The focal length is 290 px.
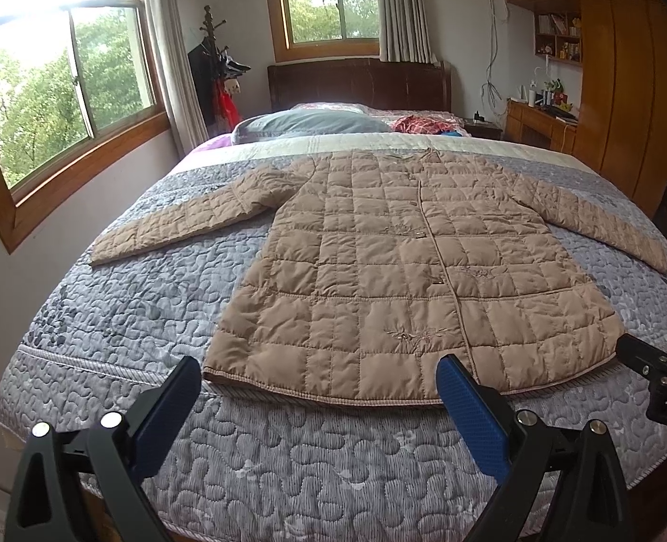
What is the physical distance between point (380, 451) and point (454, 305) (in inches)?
6.56

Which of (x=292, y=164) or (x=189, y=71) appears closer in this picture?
(x=292, y=164)

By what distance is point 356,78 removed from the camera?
2.377 m

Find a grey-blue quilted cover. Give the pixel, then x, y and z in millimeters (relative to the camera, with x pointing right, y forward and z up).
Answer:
[271,474], at (-49, 194, -167)

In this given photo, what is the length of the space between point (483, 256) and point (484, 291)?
0.064 metres

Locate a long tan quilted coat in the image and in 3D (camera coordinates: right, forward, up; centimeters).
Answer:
[390,269], at (6.8, 34.1, 0.2)

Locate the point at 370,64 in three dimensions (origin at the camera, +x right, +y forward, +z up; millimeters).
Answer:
(383, 2272, 1975)

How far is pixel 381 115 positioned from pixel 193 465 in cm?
259.9

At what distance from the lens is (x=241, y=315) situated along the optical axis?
296 mm

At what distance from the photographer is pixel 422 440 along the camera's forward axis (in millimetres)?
210

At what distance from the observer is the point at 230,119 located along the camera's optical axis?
2111 mm

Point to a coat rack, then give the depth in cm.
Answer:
[219, 64], 182.3 cm

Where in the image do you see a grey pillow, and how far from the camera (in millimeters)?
(309, 123), 1114 millimeters

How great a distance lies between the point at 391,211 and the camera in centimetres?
44.4

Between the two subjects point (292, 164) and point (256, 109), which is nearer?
point (292, 164)

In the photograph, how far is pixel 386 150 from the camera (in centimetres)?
70.9

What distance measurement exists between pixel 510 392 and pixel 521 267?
0.592 feet

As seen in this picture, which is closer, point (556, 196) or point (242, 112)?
point (556, 196)

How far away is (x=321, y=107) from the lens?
230.0 centimetres

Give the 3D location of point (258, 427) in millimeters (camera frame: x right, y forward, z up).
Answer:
(-65, 226, -139)

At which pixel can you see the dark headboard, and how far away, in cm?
(357, 85), 241.2 cm

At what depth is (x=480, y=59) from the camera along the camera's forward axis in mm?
2161
